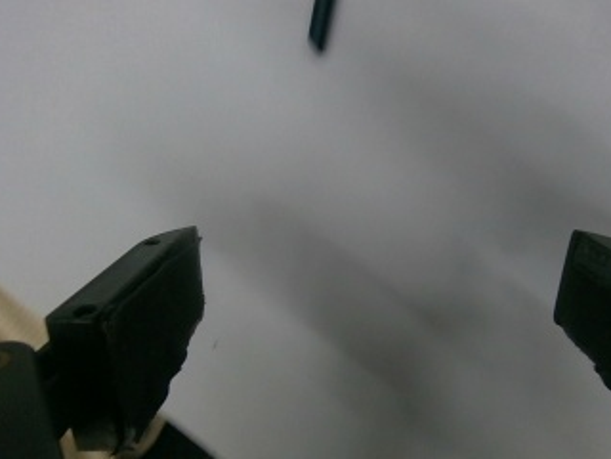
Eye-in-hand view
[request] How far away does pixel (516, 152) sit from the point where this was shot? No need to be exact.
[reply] Depth: 12 centimetres.
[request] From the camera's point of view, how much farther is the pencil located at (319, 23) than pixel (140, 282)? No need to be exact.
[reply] 5 centimetres farther.
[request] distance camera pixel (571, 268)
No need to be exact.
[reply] 8 centimetres, roughly.
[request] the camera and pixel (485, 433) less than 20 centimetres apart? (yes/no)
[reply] Yes.
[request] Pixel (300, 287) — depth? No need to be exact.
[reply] Looks like 13 centimetres.
